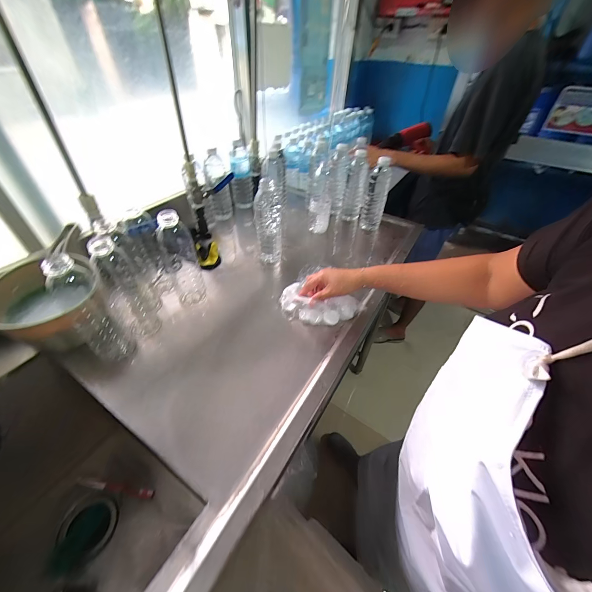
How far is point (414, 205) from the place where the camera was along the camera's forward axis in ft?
3.671

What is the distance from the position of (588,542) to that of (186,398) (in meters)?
0.465

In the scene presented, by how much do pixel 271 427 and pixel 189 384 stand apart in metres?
0.161

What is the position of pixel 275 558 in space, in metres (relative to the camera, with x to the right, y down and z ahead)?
(-0.030, 0.389, 0.406)

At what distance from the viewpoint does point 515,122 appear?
0.850 m

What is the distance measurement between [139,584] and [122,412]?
0.410 metres

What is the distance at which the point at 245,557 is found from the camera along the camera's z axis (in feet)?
1.306

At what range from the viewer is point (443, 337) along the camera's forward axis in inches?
64.01

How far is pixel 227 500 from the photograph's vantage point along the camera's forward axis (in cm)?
36.7

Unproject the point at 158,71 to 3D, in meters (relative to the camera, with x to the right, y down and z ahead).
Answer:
(-0.377, -0.613, 0.749)

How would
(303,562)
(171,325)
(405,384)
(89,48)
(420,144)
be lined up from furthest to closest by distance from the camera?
(405,384), (420,144), (89,48), (171,325), (303,562)

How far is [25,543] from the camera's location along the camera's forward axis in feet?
2.018

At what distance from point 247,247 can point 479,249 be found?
2.283 meters

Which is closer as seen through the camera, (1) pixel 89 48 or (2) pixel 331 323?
(2) pixel 331 323

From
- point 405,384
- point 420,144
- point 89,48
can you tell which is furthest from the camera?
point 405,384

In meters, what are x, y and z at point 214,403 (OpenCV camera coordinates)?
(-0.137, 0.180, 0.461)

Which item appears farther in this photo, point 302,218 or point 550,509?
point 302,218

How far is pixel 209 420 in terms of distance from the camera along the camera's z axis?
44.1cm

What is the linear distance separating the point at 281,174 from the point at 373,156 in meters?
0.414

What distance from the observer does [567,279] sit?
0.221m

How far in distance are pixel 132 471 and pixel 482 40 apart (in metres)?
1.641

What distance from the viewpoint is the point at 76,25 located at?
66.0 centimetres

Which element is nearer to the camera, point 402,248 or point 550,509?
point 550,509
